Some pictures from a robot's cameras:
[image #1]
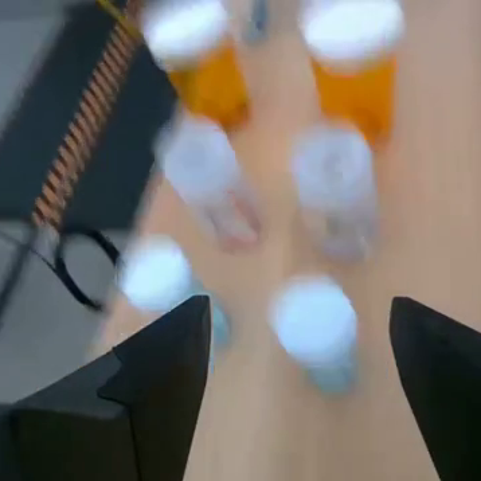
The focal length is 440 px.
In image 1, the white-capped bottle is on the right.
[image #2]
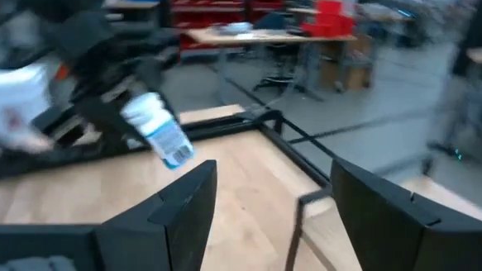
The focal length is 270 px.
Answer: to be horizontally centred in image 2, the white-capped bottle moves right.
